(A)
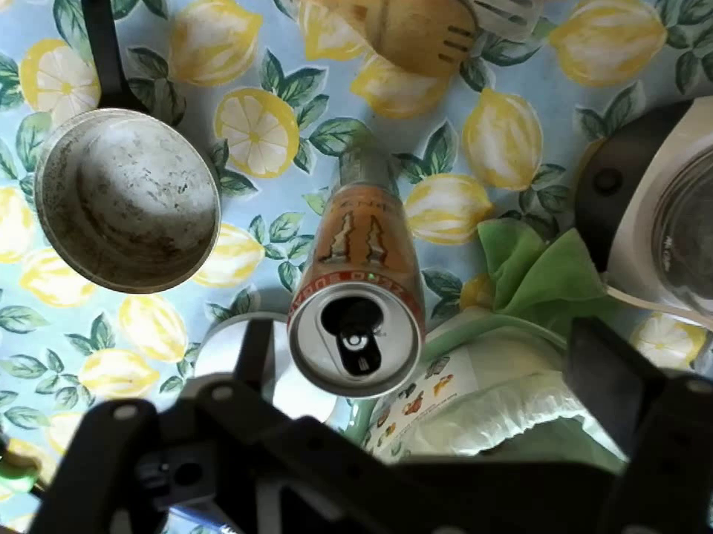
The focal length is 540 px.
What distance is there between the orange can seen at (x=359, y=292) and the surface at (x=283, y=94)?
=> That's roughly 315 millimeters.
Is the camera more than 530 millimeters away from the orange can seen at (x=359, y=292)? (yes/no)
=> no
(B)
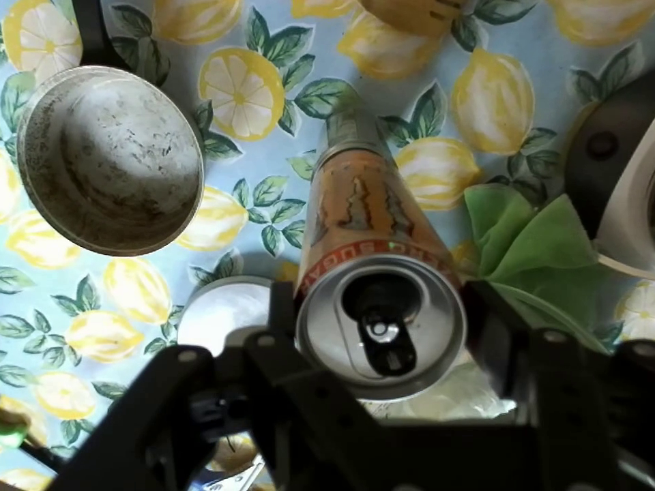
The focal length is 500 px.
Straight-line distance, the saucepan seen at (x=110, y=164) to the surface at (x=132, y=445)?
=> Around 434 millimeters, point to point.
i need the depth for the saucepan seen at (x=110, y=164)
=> It's about 466 millimeters away.
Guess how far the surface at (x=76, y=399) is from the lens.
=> The depth is 585 millimeters.
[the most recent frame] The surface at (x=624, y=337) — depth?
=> I'd estimate 530 millimeters.
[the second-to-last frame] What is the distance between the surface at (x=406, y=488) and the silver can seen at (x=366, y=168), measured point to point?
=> That's roughly 346 millimeters.
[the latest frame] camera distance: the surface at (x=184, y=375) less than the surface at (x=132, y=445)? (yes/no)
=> no
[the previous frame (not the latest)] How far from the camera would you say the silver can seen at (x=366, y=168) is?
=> That's 408 millimeters.
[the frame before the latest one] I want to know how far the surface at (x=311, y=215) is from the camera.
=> Its depth is about 516 millimeters.
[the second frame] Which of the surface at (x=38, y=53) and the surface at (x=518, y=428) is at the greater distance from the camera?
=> That would be the surface at (x=38, y=53).
